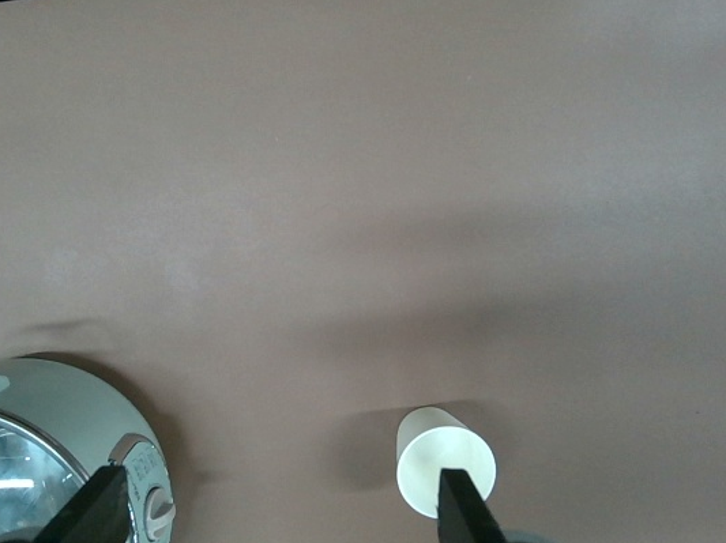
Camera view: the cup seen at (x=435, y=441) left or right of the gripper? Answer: right
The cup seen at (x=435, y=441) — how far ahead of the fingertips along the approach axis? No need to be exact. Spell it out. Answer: twenty-four centimetres
